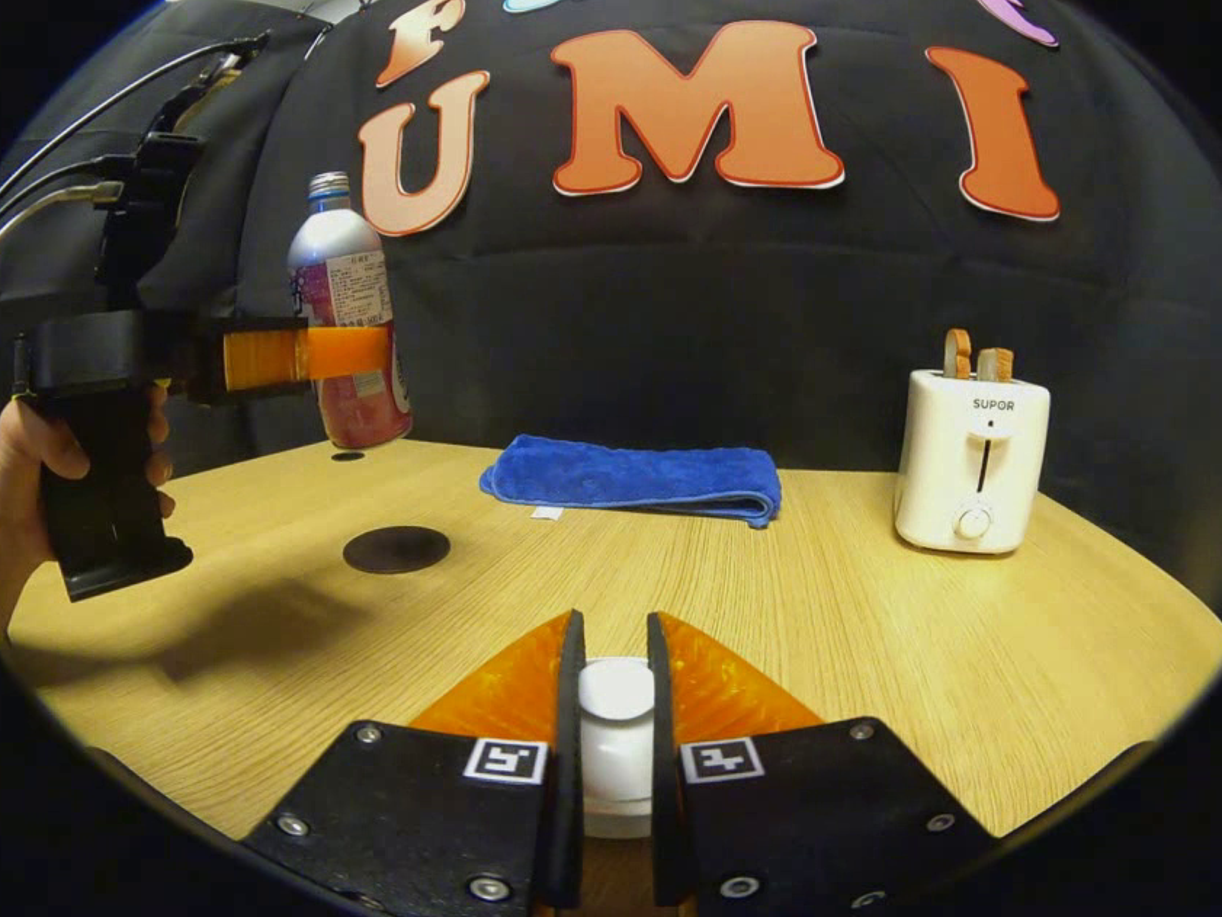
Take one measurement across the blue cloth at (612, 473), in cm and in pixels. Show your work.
True size: about 33.2 cm
Opposite edges: (497, 461), (779, 491)
Size in pixels = sqrt((779 - 497)^2 + (491 - 461)^2) = 284 px
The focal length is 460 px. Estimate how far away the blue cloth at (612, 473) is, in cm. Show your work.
Depth = focal length * true size / size in pixels = 460 * 33.2 / 284 = 53.8 cm
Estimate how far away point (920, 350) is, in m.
0.461
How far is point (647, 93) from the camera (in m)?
0.471
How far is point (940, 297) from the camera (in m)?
0.428
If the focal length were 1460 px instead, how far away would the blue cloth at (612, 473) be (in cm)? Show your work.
Depth = focal length * true size / size in pixels = 1460 * 33.2 / 284 = 170.7 cm
